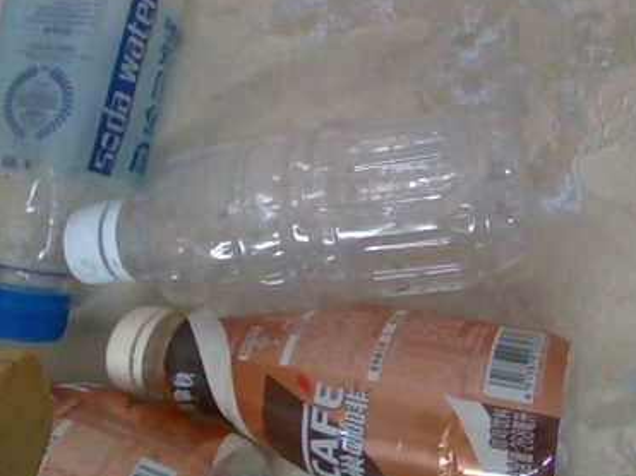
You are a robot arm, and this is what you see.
Would light from a torch held at the blue-capped bottle at (x=64, y=120) have to travel right or left across the picture to reach the white-capped bottle at (x=350, y=213)? -> Right.
If something is placed just left of the white-capped bottle at (x=350, y=213) in the picture, is it on the side of the white-capped bottle at (x=350, y=213) that faces the blue-capped bottle at (x=64, y=120)? -> Yes.
